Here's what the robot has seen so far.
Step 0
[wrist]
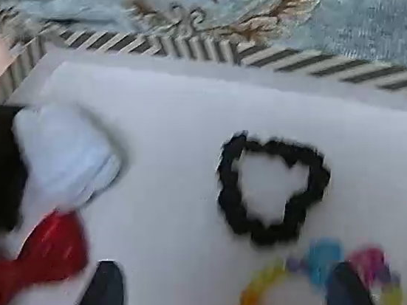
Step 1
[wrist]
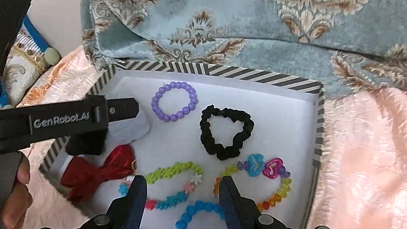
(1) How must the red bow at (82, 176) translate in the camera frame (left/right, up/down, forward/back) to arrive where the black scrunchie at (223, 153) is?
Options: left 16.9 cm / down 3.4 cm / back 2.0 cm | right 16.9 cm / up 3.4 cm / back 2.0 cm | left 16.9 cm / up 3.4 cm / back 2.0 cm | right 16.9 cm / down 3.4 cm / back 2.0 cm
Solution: right 16.9 cm / up 3.4 cm / back 2.0 cm
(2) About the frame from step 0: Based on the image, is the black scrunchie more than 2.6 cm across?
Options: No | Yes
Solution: Yes
